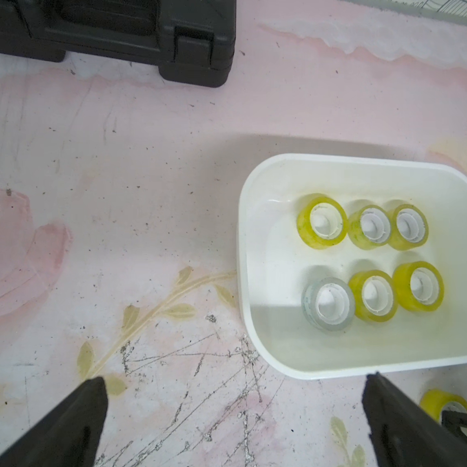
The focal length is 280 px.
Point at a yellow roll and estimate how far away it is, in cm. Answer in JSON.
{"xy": [322, 211], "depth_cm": 29.1}
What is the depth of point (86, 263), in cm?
24.1
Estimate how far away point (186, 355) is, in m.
0.241
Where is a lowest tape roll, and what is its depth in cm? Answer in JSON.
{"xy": [371, 284], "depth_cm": 29.0}
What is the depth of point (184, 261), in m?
0.258
